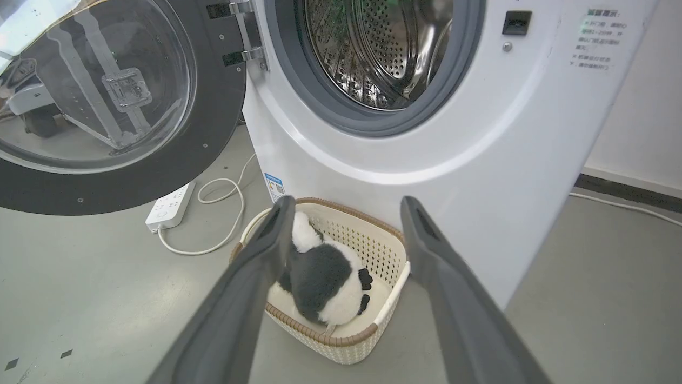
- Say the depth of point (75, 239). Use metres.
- Approximately 0.793 m.
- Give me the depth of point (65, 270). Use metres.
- Approximately 0.696 m.
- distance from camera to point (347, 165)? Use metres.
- Approximately 0.503 m.
